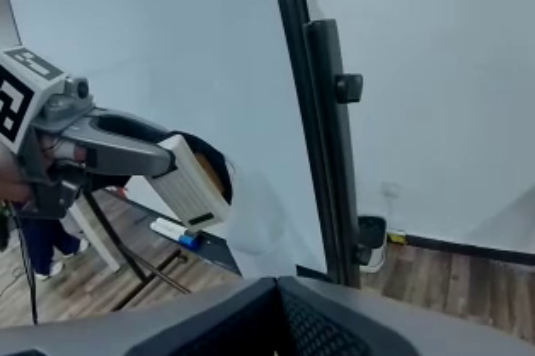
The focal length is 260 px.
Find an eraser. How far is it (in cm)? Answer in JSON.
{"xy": [188, 178], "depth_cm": 24.5}
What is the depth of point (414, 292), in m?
1.041
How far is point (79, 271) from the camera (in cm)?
161.1
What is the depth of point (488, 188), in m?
0.935
